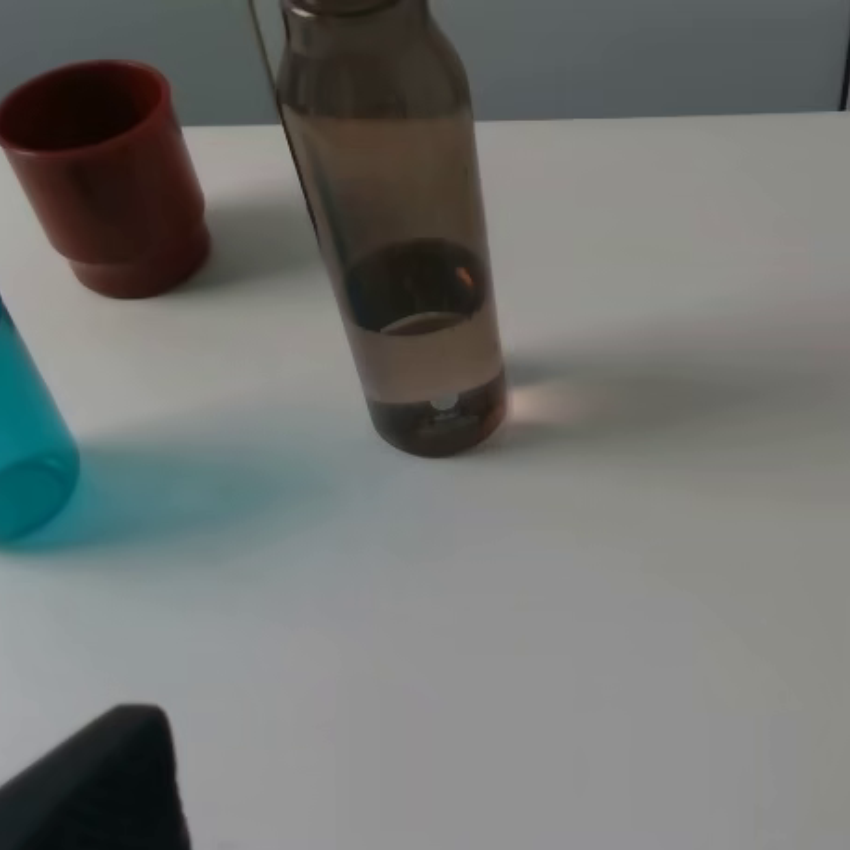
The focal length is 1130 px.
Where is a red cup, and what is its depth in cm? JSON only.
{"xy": [104, 175], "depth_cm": 50.0}
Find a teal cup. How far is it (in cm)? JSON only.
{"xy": [12, 437], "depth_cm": 42.9}
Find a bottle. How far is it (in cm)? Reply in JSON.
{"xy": [398, 240], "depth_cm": 39.2}
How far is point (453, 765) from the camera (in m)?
0.384
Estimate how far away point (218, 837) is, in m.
0.370
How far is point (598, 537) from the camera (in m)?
0.446
